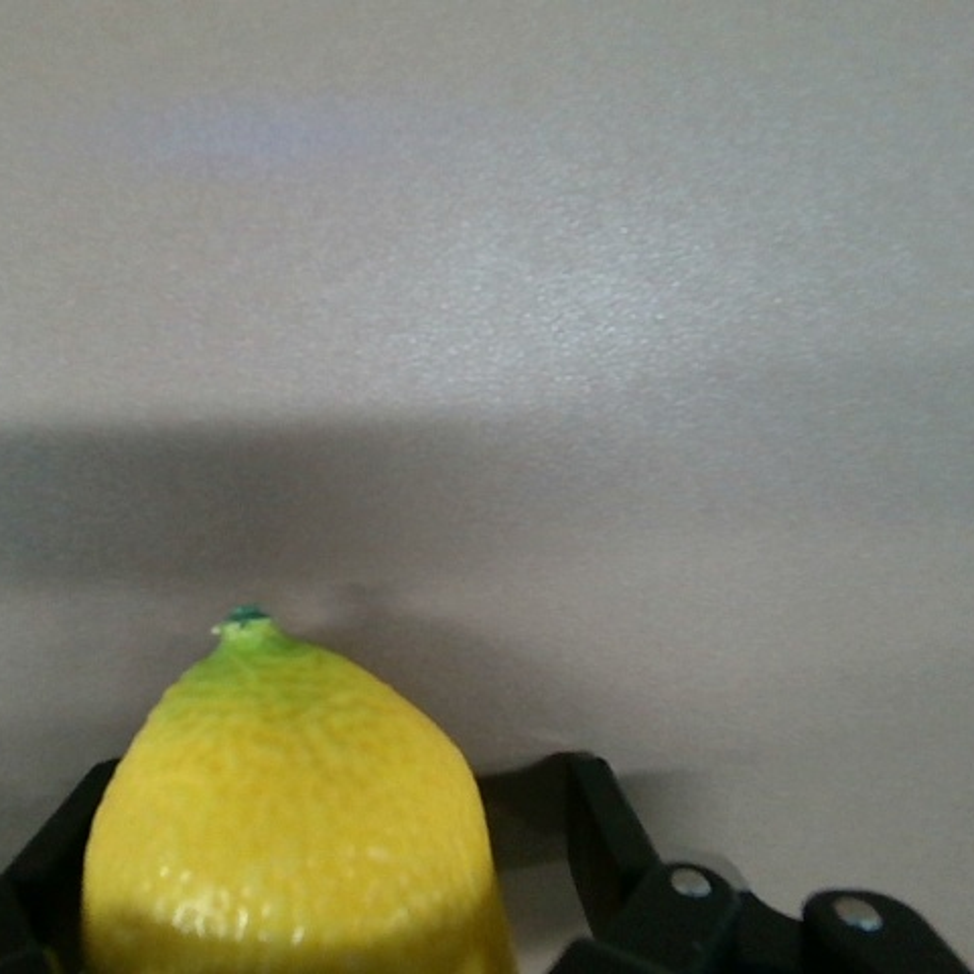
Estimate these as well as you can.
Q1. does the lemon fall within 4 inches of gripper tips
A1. yes

